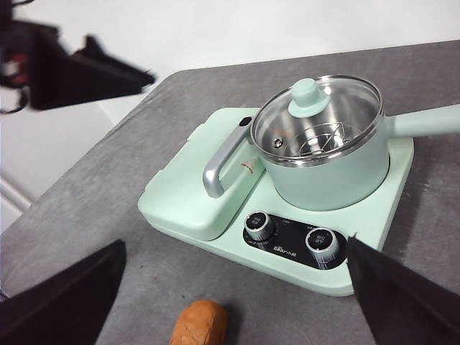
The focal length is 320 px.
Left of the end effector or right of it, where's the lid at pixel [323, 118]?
right

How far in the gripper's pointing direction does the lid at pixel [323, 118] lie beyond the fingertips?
27.2 centimetres

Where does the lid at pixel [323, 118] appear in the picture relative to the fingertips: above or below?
above

